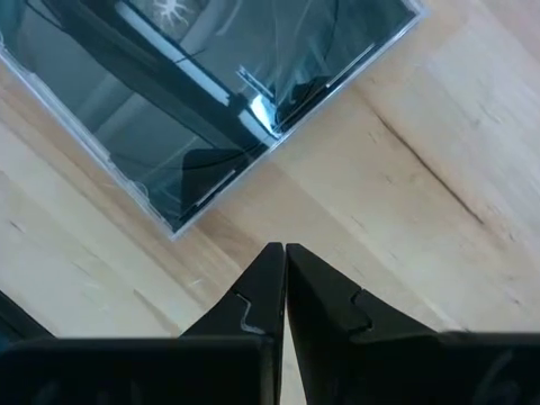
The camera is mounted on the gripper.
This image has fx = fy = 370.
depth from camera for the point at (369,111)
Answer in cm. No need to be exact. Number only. 14
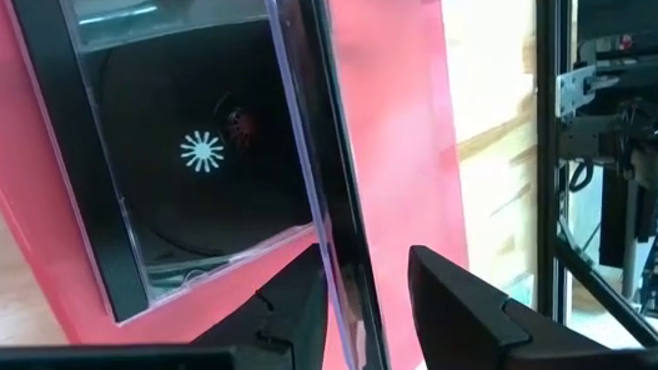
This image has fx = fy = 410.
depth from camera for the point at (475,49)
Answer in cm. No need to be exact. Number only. 36
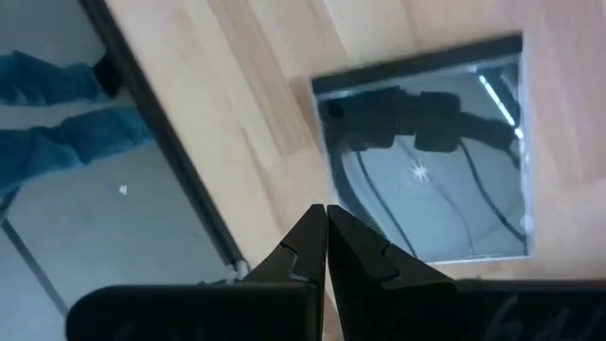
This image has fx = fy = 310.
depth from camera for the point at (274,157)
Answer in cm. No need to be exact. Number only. 23
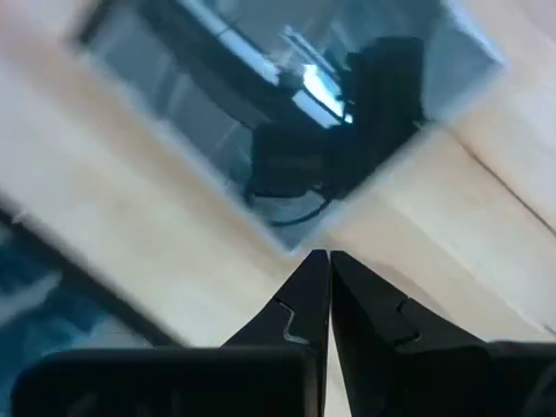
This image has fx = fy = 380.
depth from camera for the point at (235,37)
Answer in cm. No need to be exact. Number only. 17
